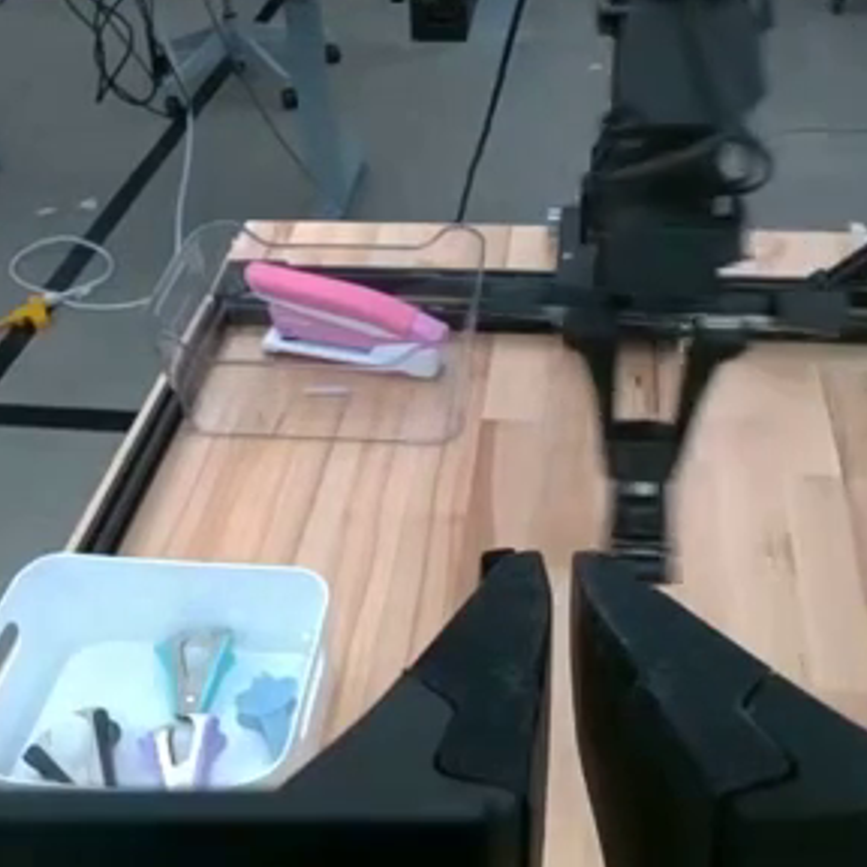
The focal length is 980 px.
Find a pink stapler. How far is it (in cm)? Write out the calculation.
Pixel: (341, 323)
Opposite edges: (268, 307), (443, 338)
Size in pixels = sqrt((443 - 268)^2 + (338 - 307)^2) = 178 px
Real size ≈ 15.3 cm
Depth = focal length * real size / size in pixels = 980 * 15.3 / 178 = 84.2 cm
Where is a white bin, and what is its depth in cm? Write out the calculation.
Pixel: (88, 609)
Opposite edges: (128, 758), (130, 560)
Size in pixels = sqrt((130 - 128)^2 + (758 - 560)^2) = 198 px
Real size ≈ 11.8 cm
Depth = focal length * real size / size in pixels = 980 * 11.8 / 198 = 58.4 cm
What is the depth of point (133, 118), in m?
3.32
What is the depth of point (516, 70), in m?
3.48
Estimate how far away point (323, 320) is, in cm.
82.4
